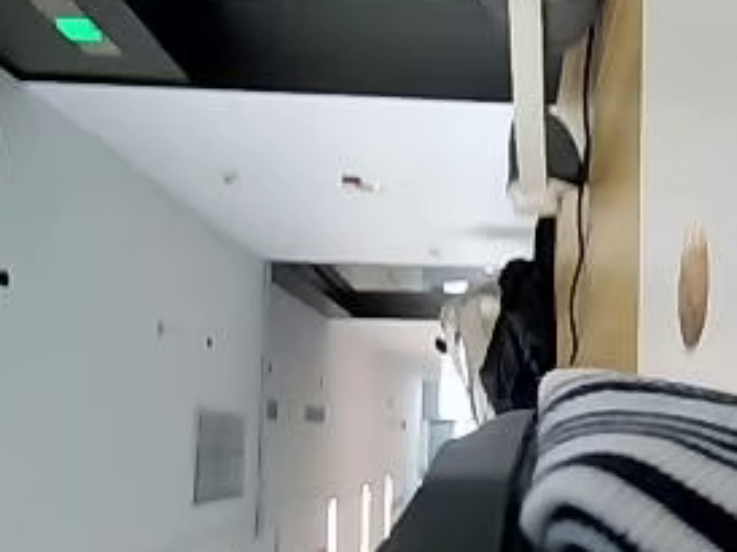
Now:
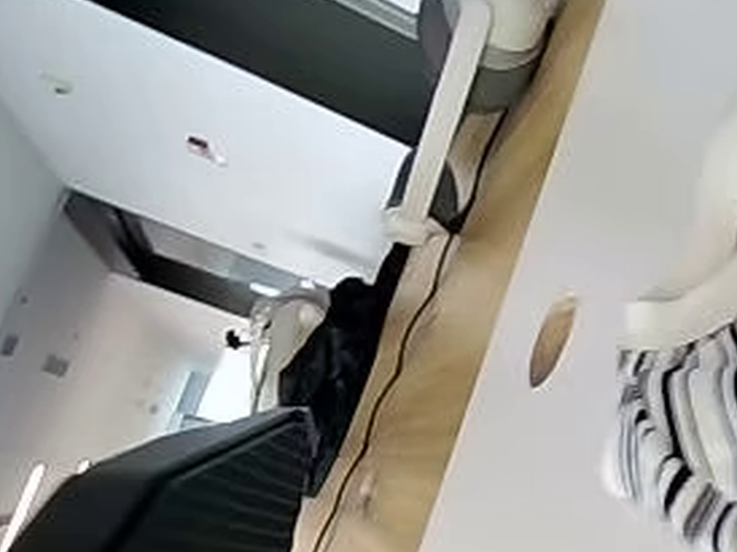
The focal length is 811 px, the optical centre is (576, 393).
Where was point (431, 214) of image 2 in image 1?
[551, 174]
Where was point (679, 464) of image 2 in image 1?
moved
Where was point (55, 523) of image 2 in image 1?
on the gripper
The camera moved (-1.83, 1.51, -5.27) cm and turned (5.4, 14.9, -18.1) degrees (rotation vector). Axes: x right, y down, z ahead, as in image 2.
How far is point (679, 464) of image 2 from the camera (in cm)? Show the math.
Match in image 1: it moved, so can't triangulate
Estimated depth ≈ 18.1 cm
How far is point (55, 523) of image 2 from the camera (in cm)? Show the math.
Match in image 1: it moves with the camera, so can't triangulate
Estimated depth ≈ 6.7 cm
